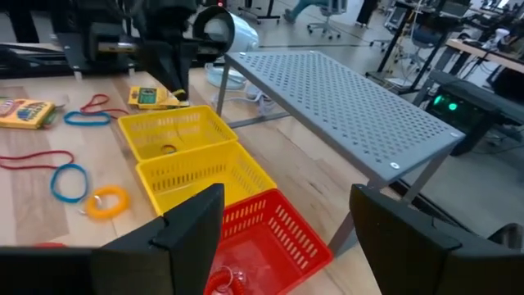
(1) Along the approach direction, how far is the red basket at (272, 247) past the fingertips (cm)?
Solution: The red basket at (272, 247): 18.5 cm.
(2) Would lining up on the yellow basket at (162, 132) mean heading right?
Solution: No.
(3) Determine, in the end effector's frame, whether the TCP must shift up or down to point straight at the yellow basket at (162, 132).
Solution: Shift down.
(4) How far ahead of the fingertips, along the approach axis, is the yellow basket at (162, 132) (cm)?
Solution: 33.7 cm.
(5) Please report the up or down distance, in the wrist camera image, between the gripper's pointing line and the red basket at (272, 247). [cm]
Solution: Estimate: 18.7 cm down.
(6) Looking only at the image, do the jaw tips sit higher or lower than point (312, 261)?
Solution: In the image, the jaw tips appear higher than point (312, 261).
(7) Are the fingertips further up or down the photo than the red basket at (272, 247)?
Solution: In the photo, the fingertips appear further up.
